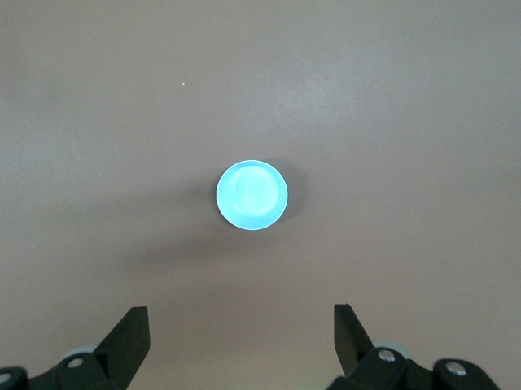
tool tip to the light blue round plastic bowl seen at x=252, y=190: 42cm
